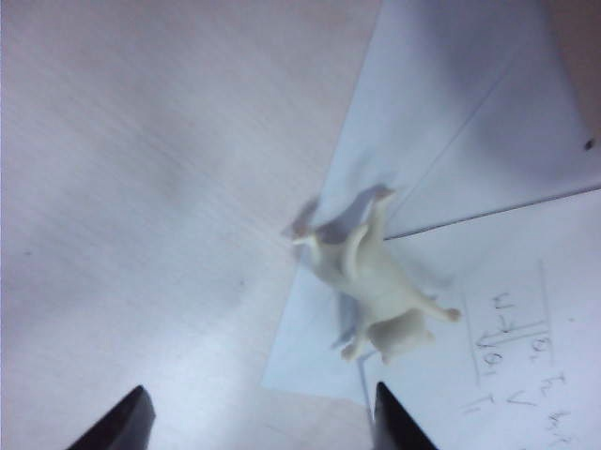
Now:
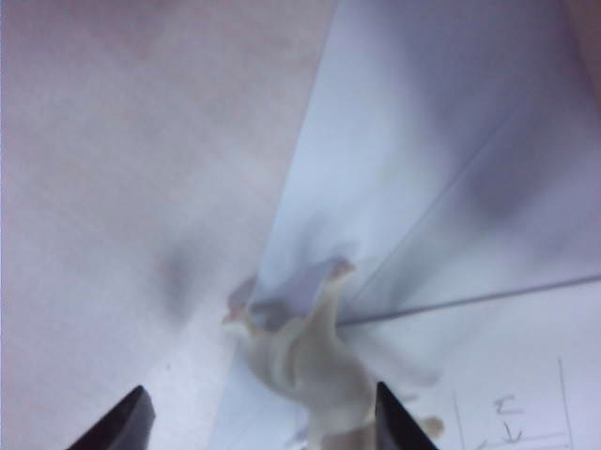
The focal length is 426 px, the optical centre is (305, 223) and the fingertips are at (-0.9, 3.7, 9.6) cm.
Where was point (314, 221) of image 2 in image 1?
[364, 155]
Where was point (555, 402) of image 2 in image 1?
[537, 298]
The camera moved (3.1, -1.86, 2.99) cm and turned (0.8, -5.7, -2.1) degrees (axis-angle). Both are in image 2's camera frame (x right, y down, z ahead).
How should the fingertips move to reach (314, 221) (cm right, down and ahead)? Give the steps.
Match in image 1: (364, 155)
Lens distortion: small
With the camera's turn undone = (364, 155) rotated by (-0.8, 5.7, 2.1) degrees = (410, 163)
Parallax in x = 410 - 314 = 96 px
Pixels from centre = 410 - 305 = 105 px
Depth = (focal length · move right - pixels from centre · move ahead) / parallax = (426 · 3.1 - 105 · 2.99) / 96 = (1320.6 - 313.95) / 96 = 1006.65 / 96 = 10.5 cm
Right of the camera = (x - centre x) · depth / focal length = (314 - 305) · 10.5 / 426 = 0.2 cm
Down from the camera = (y - centre y) · depth / focal length = (221 - 223) · 10.5 / 426 = 0.0 cm
From the fingertips = (right, down, depth) - fingertips = (0.2, 0.0, 10.5) - (-0.9, 3.7, 9.6) = (1.1, -3.7, 0.9) cm
Would closing now pinch that exact spot? no
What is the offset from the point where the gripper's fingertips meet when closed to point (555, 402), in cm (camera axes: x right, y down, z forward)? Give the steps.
Match in image 1: (537, 298)
Lens distortion: small
With the camera's turn undone = (537, 298) rotated by (-0.8, 5.7, 2.1) degrees = (593, 319)
Parallax in y = 319 - 402 = -83 px
Pixels from centre = 319 - 223 = 96 px
Depth = (focal length · move down - pixels from centre · move ahead) / parallax = (426 · (-1.86) - 96 · 2.99) / (-83) = (-792.36 - 287.04) / (-83) = -1079.4 / (-83) = 13.0 cm
Right of the camera = (x - centre x) · depth / focal length = (555 - 305) · 13.0 / 426 = 7.6 cm
Down from the camera = (y - centre y) · depth / focal length = (402 - 223) · 13.0 / 426 = 5.5 cm
From the fingertips = (right, down, depth) - fingertips = (7.6, 5.5, 13.0) - (-0.9, 3.7, 9.6) = (8.5, 1.8, 3.4) cm
Would closing now pinch that exact spot? no
